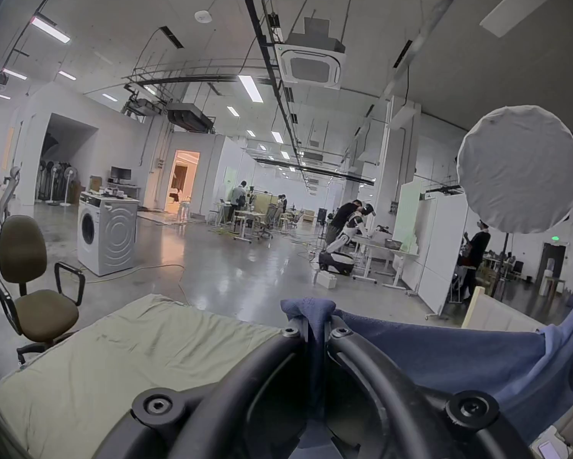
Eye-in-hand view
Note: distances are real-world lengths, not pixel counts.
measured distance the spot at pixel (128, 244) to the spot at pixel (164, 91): 6.3 metres
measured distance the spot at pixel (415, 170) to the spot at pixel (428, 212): 2.9 metres
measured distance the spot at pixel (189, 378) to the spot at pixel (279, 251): 4.6 metres
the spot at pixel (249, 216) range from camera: 6.2 metres
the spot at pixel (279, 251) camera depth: 5.2 metres
